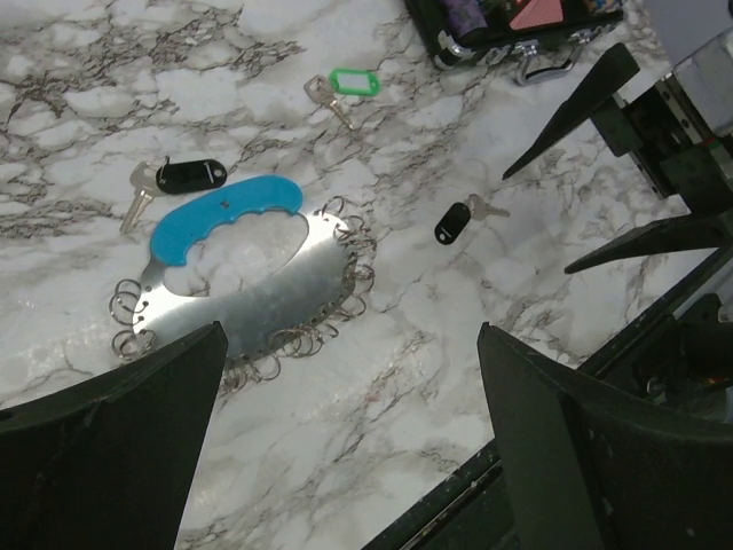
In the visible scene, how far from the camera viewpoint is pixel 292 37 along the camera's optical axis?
0.375 meters

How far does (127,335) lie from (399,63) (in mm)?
330

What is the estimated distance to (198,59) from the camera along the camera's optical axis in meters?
0.336

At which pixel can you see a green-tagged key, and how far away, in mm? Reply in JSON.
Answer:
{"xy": [347, 84], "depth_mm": 388}

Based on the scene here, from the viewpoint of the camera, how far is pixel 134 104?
0.311 metres

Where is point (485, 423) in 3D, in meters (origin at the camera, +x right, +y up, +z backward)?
(0.102, -0.126, -0.395)

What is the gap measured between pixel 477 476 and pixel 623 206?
365 millimetres

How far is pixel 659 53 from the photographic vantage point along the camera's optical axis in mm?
631

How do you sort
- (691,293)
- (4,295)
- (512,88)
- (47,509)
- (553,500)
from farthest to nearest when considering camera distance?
(691,293)
(512,88)
(4,295)
(553,500)
(47,509)

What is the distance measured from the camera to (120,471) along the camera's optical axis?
8.9cm

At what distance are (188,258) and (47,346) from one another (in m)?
0.098

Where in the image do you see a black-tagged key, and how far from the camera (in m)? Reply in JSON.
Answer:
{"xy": [183, 178], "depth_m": 0.314}

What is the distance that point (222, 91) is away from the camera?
0.341 meters

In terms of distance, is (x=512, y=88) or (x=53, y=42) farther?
(x=512, y=88)

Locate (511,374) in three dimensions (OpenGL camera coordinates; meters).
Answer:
(0.038, -0.025, -0.119)

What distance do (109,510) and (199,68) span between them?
0.333 m

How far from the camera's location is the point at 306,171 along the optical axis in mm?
360

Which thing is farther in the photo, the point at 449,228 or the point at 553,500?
the point at 449,228

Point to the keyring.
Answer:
(269,300)

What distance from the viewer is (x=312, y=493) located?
1.052 feet

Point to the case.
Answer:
[538,52]
